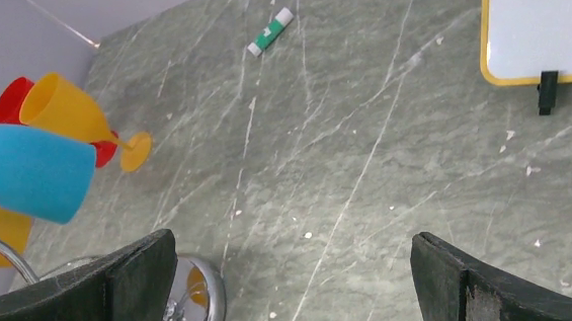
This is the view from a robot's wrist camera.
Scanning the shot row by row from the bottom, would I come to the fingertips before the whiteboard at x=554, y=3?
yes
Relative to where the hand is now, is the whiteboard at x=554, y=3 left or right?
right
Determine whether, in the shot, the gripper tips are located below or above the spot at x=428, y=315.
above
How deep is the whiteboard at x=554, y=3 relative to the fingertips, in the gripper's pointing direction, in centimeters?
25.2 cm
